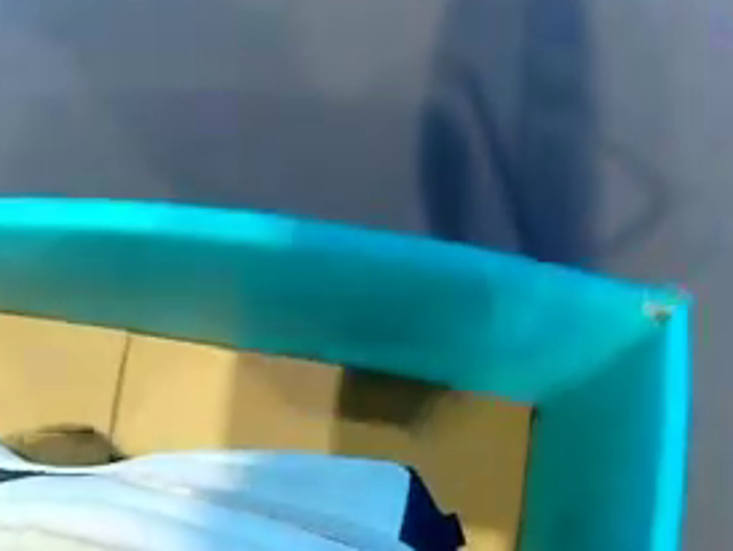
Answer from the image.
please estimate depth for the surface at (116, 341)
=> approx. 28.1 centimetres
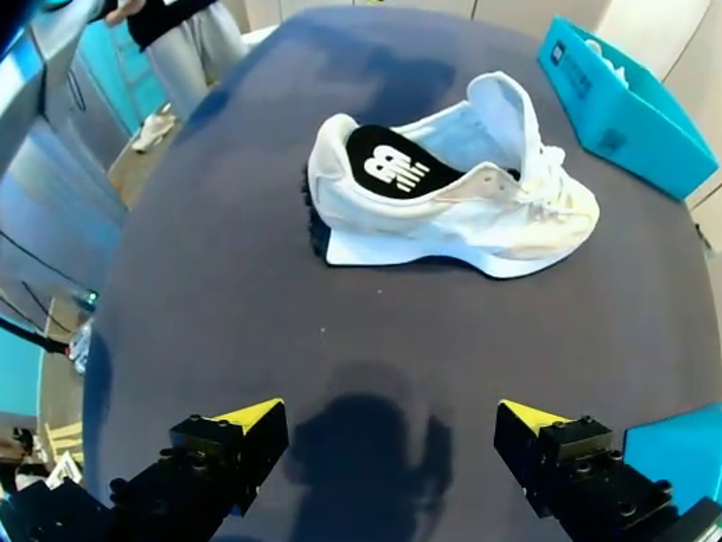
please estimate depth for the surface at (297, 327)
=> approx. 24.6 centimetres
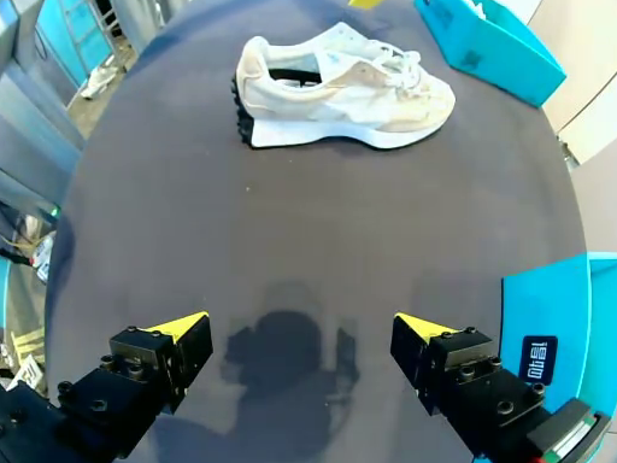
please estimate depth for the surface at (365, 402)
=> approx. 21.7 centimetres
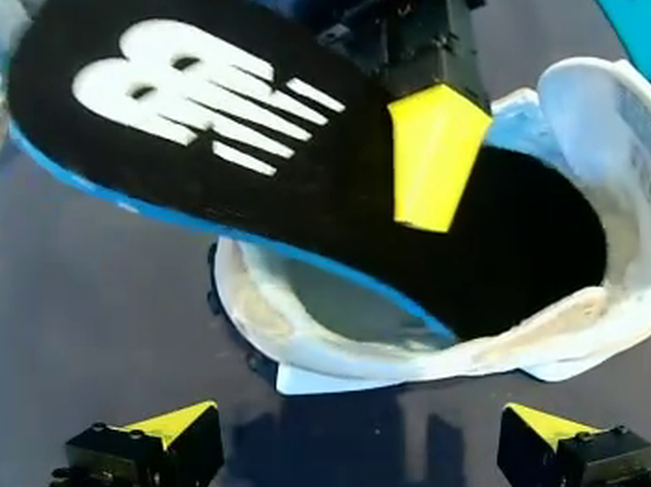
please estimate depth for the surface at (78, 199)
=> approx. 25.3 centimetres
